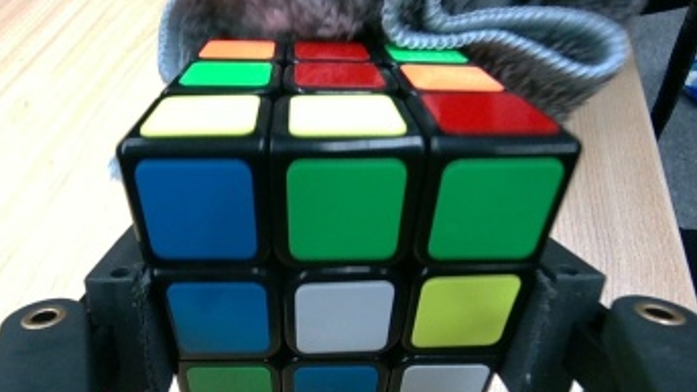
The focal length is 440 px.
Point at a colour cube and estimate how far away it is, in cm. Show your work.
Position in the image: (346, 175)
Endpoints: (135, 229), (547, 229)
Size in pixels = 547 - 135 = 412 px
Physical size ≈ 6.4 cm
Distance = focal length * physical size / size in pixels = 440 * 6.4 / 412 = 6.8 cm
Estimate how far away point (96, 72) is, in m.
0.36
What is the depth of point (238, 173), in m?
0.06
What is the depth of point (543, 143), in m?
0.06
